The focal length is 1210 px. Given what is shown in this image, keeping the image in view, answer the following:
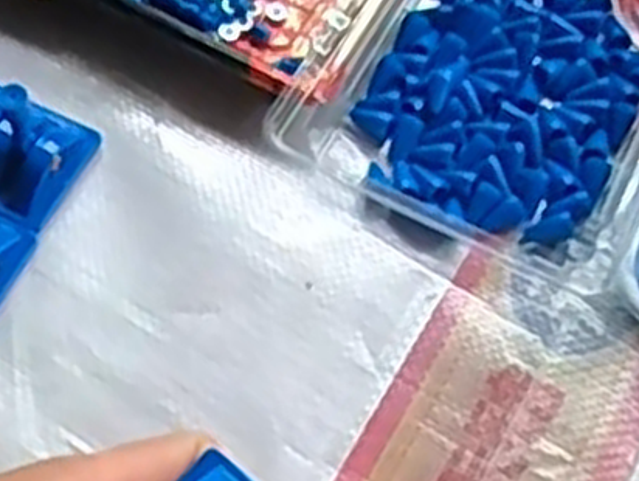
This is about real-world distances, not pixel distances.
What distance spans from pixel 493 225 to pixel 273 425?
104mm

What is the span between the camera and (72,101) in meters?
0.423

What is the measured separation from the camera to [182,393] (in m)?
0.377

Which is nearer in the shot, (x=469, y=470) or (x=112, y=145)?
(x=469, y=470)

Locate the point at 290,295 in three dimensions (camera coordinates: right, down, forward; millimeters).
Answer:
(-10, 18, 397)

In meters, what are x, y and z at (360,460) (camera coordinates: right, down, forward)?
(0.012, 0.066, 0.372)

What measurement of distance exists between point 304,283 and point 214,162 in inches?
2.19

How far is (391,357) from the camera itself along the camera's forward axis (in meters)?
0.389

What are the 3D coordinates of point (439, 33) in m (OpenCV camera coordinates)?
(0.045, -0.077, 0.449)

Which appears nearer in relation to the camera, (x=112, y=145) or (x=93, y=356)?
(x=93, y=356)

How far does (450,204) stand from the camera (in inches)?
16.30

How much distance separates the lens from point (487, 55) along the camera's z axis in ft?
1.464

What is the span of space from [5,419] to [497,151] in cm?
18.9

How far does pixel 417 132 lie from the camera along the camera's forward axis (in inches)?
16.78

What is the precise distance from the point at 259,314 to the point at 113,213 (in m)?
0.062

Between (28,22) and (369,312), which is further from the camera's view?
(28,22)

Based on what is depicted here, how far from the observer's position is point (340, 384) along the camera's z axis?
15.10 inches

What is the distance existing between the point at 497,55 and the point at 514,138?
1.49 inches

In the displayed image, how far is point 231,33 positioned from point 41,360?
0.143 metres

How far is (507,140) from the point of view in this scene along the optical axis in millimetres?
427

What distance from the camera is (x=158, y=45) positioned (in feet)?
1.437
